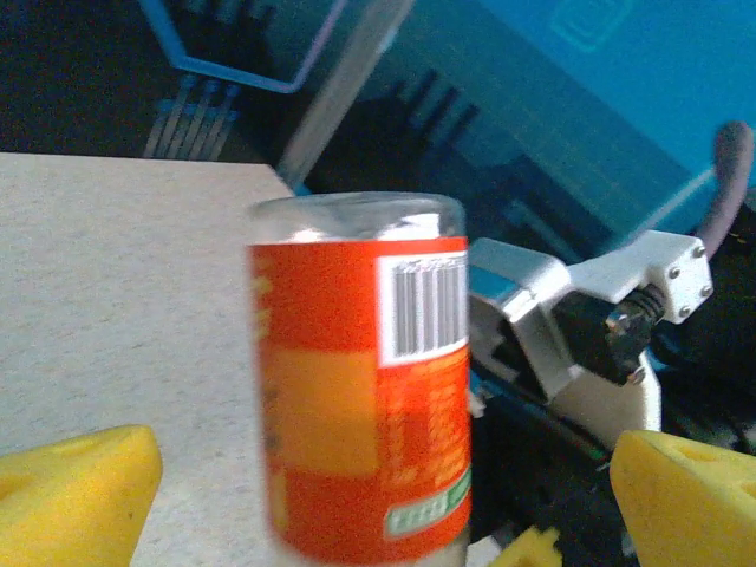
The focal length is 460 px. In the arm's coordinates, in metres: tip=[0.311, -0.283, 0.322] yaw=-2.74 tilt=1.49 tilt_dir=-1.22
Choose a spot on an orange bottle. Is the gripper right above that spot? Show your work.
Orange bottle: pixel (354, 390)
Where the gripper would land: (345, 487)
Error right in the picture ≈ -0.008 m
Error up in the picture ≈ 0.011 m
Picture right, in the arm's axes = (cos(yaw), sin(yaw)) = (cos(-2.74), sin(-2.74)) = (-0.920, -0.391)
Picture up, in the arm's axes = (-sin(yaw), cos(yaw)) = (0.391, -0.920)
Move = error right × picture right + error up × picture up = -0.008 × (-0.920, -0.391) + 0.011 × (0.391, -0.920) = (0.012, -0.007) m
Goal = tip + move = (0.311, -0.283) + (0.012, -0.007) = (0.323, -0.290) m
Distance to move = √(0.012² + (-0.007)²) = 0.014 m
Lined up (within 0.02 m)? 0.014 < 0.02, so yes
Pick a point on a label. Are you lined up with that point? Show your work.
Label: pixel (319, 295)
Where the gripper would land: (345, 487)
Error right in the picture ≈ -0.025 m
Error up in the picture ≈ 0.020 m
Picture right, in the arm's axes = (cos(yaw), sin(yaw)) = (cos(-2.74), sin(-2.74)) = (-0.920, -0.391)
Picture up, in the arm's axes = (-sin(yaw), cos(yaw)) = (0.391, -0.920)
Move = error right × picture right + error up × picture up = -0.025 × (-0.920, -0.391) + 0.020 × (0.391, -0.920) = (0.031, -0.009) m
Goal = tip + move = (0.311, -0.283) + (0.031, -0.009) = (0.342, -0.292) m
Distance to move = √(0.031² + (-0.009)²) = 0.032 m
Lined up (within 0.02 m)? 0.032 ≥ 0.02, so no
